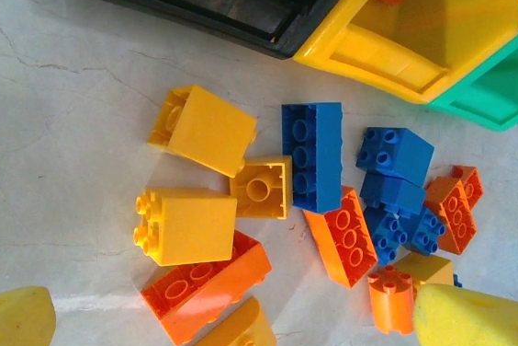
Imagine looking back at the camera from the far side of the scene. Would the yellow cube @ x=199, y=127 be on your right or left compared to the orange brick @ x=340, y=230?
right

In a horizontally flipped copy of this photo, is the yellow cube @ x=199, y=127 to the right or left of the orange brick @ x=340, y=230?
right

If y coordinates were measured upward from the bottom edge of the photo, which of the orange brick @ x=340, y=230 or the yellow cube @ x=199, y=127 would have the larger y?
the yellow cube

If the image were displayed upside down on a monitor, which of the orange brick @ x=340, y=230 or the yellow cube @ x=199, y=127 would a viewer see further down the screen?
the yellow cube

